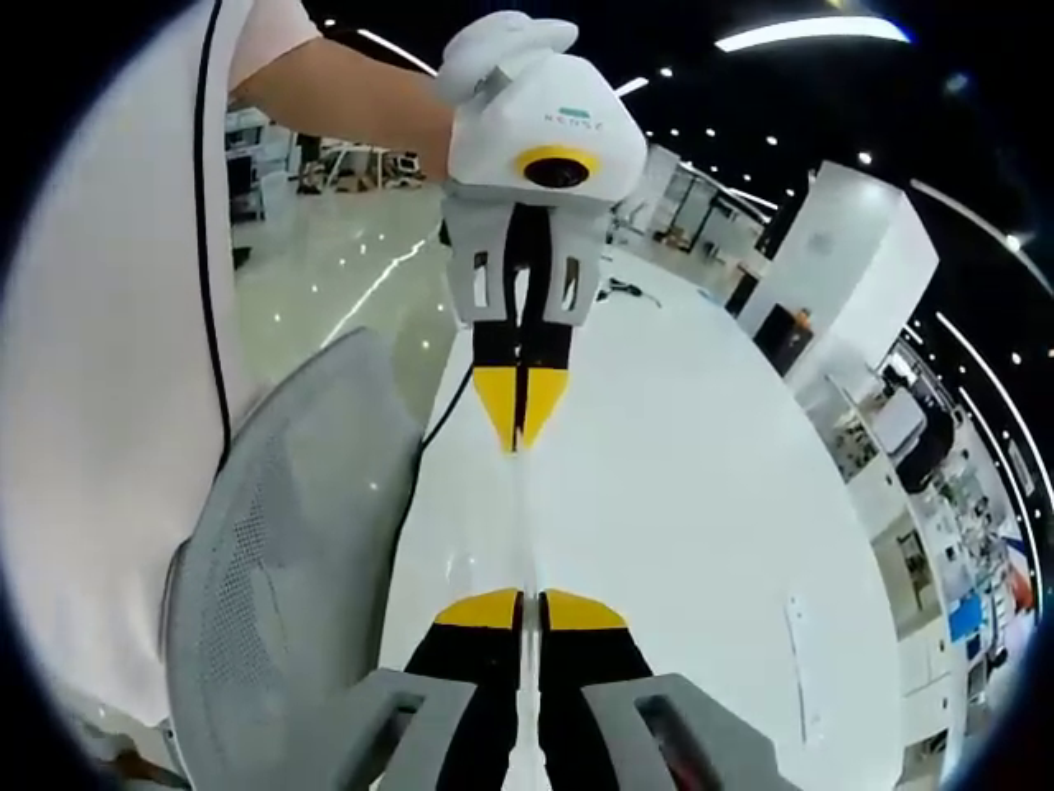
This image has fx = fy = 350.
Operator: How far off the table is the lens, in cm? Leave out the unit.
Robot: 33.6
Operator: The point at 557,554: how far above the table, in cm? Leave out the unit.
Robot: 0.0
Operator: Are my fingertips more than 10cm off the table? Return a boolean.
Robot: true
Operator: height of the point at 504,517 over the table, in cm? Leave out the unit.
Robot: 0.0
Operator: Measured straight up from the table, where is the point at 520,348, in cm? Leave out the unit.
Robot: 24.5
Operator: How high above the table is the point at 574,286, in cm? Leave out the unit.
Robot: 28.0
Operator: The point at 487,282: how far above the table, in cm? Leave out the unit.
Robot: 27.2
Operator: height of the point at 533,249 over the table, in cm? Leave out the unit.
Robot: 28.8
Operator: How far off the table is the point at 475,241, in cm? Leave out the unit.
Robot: 28.9
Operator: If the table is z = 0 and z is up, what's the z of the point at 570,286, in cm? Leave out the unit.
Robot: 27.9
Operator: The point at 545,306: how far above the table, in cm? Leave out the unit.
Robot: 26.7
